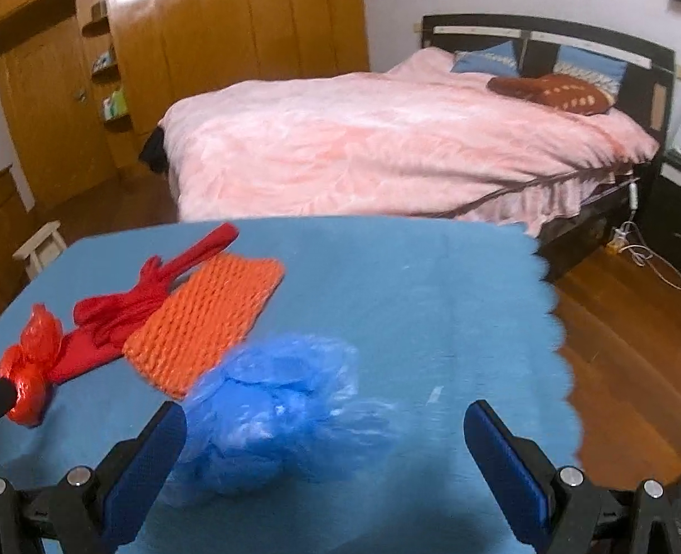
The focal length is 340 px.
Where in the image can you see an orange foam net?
(213, 319)

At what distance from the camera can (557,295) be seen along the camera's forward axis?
93.6 cm

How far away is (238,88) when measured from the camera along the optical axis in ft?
4.857

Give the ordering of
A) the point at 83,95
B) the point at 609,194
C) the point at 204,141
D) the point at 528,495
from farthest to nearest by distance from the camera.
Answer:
1. the point at 83,95
2. the point at 609,194
3. the point at 204,141
4. the point at 528,495

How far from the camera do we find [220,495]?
0.133 metres

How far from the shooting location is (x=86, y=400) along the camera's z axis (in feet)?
0.586

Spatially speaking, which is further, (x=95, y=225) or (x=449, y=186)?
(x=95, y=225)

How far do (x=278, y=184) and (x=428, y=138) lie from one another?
29.3cm

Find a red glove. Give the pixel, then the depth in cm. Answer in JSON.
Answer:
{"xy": [129, 302], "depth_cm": 22.4}

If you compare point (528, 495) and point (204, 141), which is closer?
point (528, 495)

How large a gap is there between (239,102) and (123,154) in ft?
7.172

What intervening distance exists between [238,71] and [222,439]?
311.8 centimetres

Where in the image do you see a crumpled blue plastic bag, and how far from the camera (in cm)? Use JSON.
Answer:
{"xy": [280, 409], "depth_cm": 14.4}

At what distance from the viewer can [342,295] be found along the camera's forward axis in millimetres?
246

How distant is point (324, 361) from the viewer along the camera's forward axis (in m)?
0.163

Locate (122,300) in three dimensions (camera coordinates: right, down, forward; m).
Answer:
(-0.165, 0.015, 0.221)

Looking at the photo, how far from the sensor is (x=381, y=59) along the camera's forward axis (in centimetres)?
283.5

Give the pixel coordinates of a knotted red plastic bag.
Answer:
(28, 375)

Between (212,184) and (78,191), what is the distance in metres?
3.306

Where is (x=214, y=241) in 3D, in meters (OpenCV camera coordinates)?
(-0.098, -0.029, 0.254)

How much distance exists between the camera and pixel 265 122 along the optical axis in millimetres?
564
